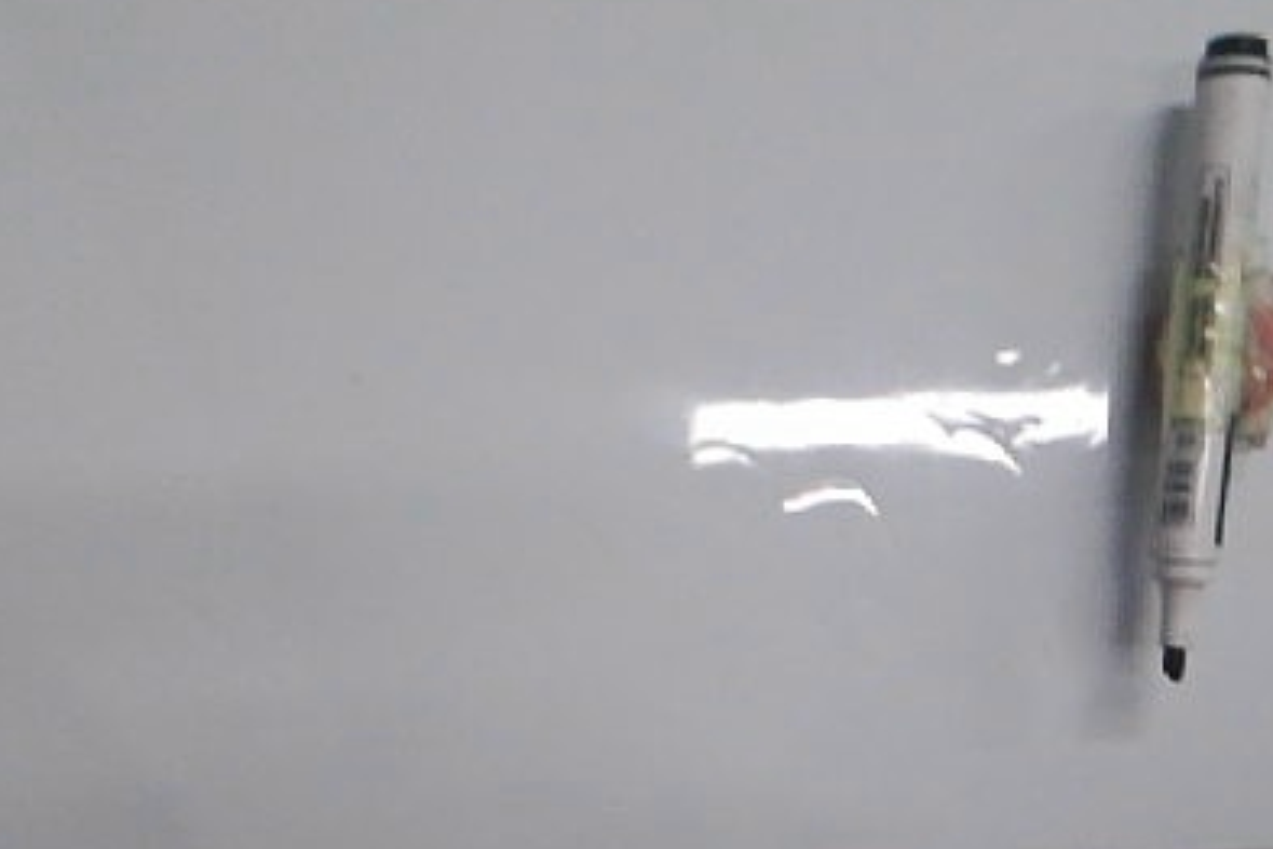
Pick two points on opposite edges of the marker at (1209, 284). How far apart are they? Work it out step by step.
Actual size ≈ 13.3 cm
Endpoints: (1173, 678), (1232, 33)
Size in pixels = √((1232 - 1173)² + (678 - 33)²) = 648 px
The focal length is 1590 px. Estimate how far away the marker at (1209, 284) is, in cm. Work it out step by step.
Depth = focal length × actual size / size in pixels = 1590 × 13.3 / 648 = 32.6 cm
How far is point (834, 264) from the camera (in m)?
0.350
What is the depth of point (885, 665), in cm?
35.8
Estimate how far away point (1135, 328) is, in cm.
35.5
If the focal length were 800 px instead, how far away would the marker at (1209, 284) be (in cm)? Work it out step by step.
Depth = focal length × actual size / size in pixels = 800 × 13.3 / 648 = 16.4 cm
